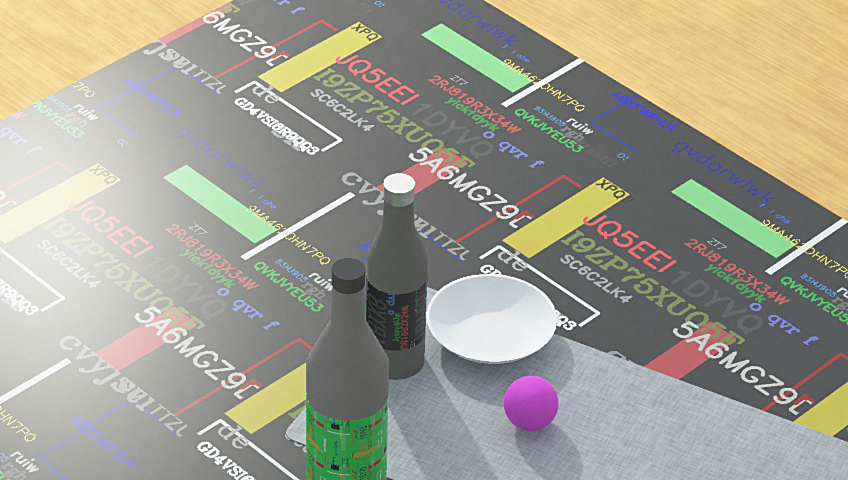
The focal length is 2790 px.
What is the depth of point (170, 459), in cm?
272.2
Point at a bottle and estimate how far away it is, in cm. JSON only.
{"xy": [347, 388], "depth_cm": 252.9}
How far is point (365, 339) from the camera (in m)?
2.524
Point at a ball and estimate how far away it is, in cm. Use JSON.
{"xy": [531, 403], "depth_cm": 272.6}
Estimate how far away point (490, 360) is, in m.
2.799
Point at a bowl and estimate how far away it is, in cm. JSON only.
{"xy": [491, 318], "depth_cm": 288.2}
